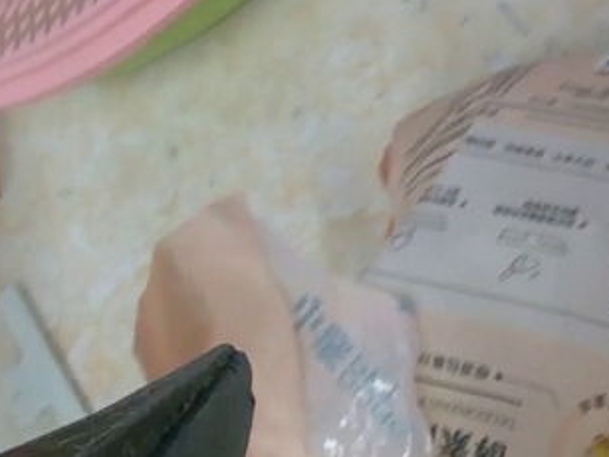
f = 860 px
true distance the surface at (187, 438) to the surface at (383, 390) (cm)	18.6
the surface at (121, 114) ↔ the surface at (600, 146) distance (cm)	40.6
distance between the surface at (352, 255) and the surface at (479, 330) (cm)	21.7
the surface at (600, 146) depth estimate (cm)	28.9
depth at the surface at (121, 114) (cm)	62.6
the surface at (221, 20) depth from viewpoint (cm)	56.6
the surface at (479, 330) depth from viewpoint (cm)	29.5
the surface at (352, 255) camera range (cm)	50.9
